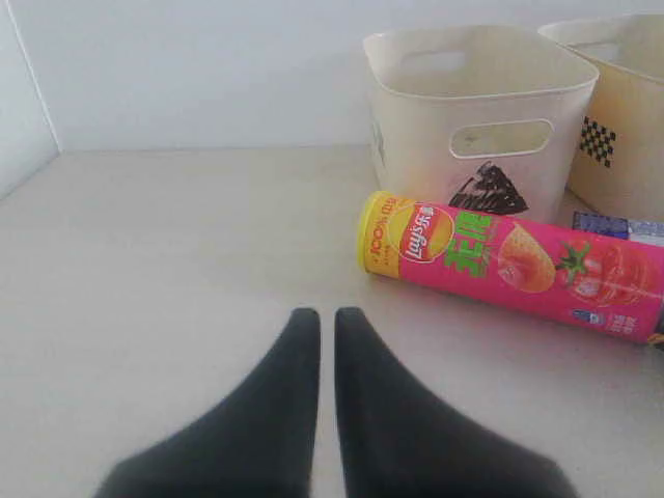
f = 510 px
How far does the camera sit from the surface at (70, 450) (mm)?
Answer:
321
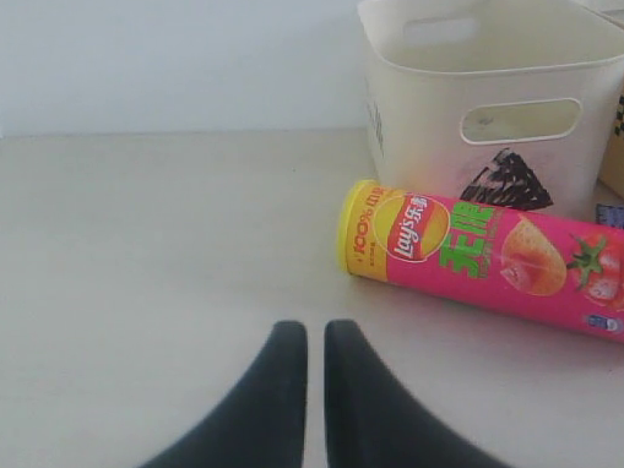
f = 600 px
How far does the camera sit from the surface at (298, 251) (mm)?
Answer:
491
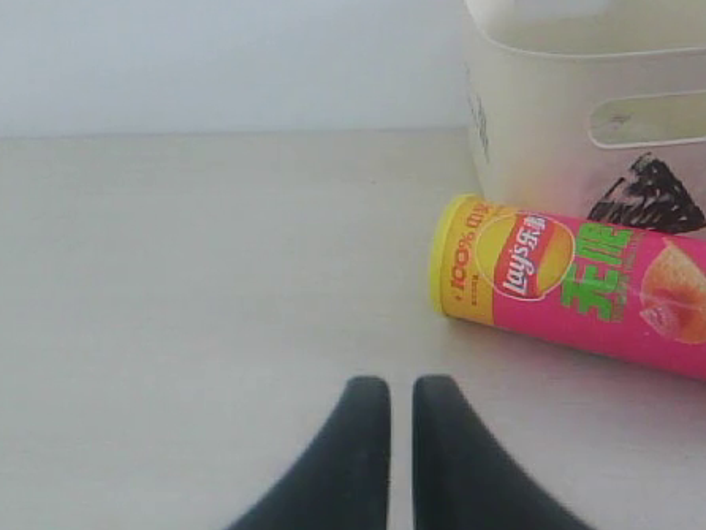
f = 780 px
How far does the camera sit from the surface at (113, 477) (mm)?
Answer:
381
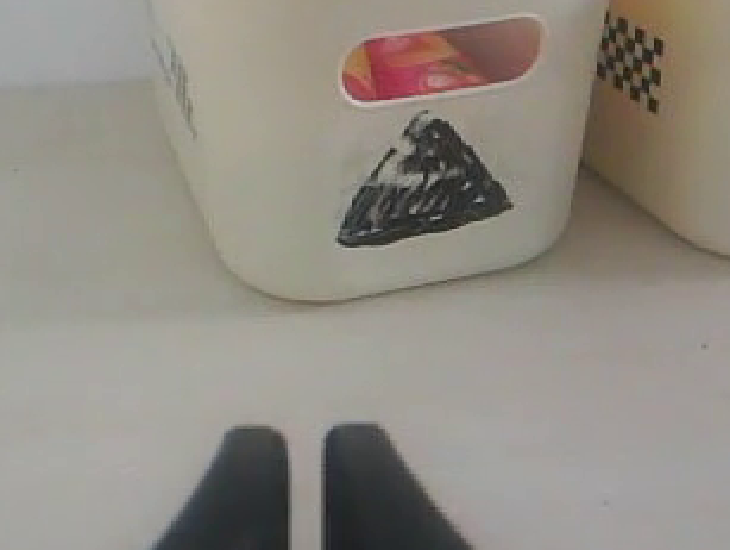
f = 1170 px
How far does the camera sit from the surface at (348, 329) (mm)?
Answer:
468
